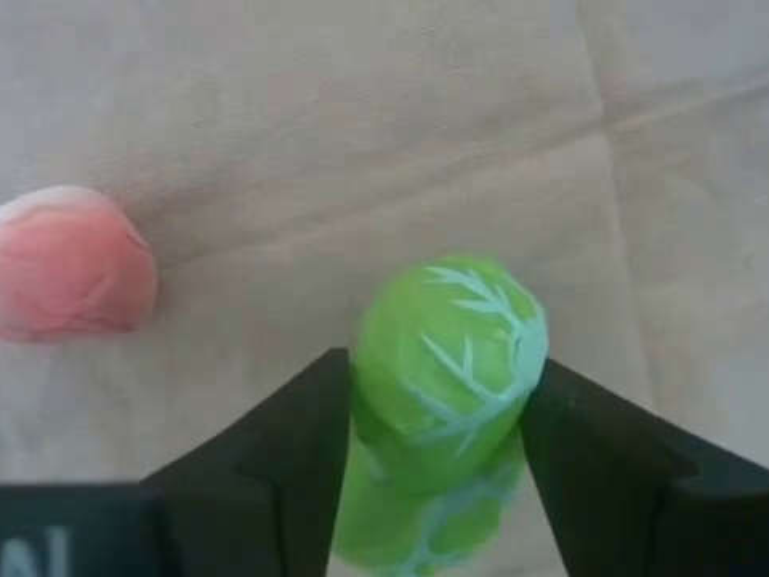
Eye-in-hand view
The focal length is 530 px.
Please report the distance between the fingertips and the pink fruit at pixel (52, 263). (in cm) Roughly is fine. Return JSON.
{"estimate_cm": 8}
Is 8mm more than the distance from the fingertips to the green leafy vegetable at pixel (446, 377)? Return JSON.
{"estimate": false}
